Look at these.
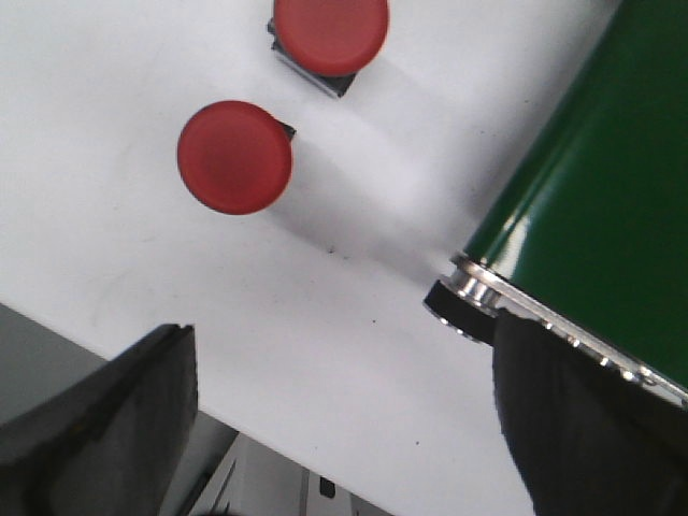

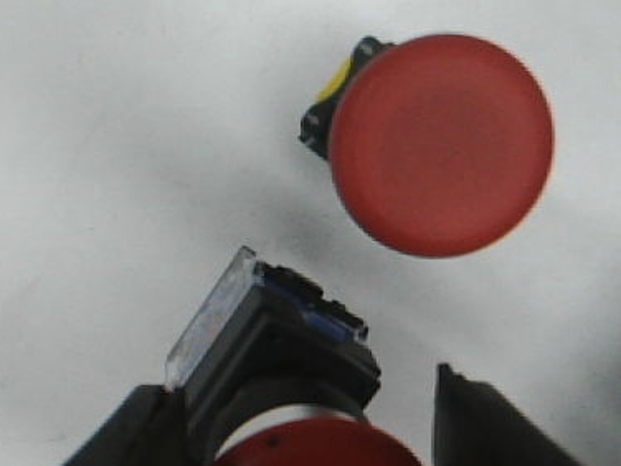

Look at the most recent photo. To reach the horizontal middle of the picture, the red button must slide left.
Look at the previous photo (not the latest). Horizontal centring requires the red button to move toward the right.
